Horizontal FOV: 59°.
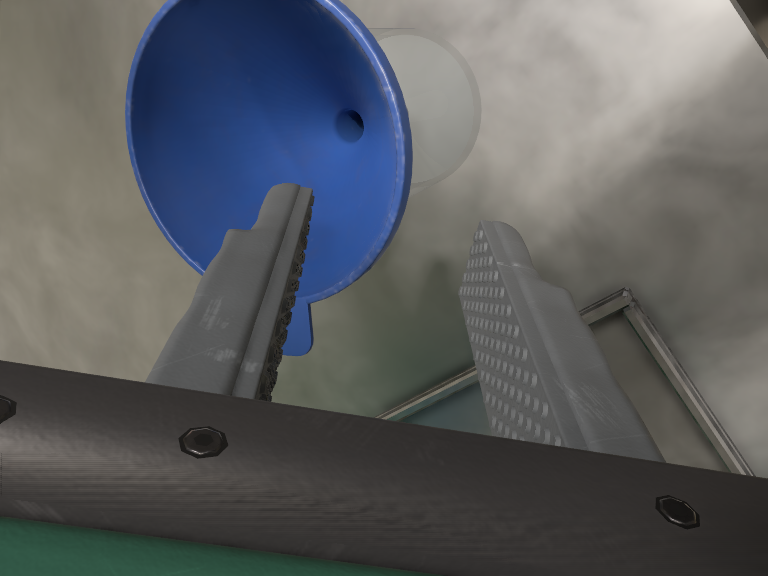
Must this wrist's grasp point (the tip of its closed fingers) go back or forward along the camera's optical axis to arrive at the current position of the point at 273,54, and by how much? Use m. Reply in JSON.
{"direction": "forward", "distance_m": 0.073}

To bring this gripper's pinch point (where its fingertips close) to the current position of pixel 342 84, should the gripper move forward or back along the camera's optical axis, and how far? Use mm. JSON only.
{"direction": "forward", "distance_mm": 85}

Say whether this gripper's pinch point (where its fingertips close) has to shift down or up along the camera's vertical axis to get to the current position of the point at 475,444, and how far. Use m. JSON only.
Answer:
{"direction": "down", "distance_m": 0.030}

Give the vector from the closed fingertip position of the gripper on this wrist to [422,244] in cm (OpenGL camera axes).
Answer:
(2.0, 1.2, -18.5)

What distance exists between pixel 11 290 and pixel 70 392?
537 mm

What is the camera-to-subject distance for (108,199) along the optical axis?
460 mm

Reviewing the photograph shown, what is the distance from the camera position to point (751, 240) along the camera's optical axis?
301mm

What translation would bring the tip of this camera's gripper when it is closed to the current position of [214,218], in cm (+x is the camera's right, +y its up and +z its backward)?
(-7.0, 1.6, -8.8)

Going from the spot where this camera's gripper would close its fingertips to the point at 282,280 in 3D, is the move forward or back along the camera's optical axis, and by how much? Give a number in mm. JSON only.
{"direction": "back", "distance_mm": 58}

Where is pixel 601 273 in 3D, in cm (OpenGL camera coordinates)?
(10.8, 0.7, -33.4)

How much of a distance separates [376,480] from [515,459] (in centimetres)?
1.7

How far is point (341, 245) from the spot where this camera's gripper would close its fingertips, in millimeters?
73

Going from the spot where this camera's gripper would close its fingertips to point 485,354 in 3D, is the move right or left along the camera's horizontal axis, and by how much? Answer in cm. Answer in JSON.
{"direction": "right", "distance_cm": 2.1}

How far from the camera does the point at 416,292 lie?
0.382 m

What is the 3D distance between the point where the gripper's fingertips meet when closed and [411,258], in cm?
19.1

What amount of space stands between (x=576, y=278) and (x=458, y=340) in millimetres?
76

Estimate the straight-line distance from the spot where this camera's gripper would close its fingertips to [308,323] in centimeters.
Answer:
7.3

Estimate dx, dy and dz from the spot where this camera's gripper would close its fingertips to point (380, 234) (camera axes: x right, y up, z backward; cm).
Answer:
(-0.3, 0.6, -3.8)

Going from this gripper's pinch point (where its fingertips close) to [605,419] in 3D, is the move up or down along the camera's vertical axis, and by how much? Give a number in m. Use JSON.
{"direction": "down", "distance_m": 0.032}

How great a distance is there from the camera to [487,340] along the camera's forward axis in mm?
151
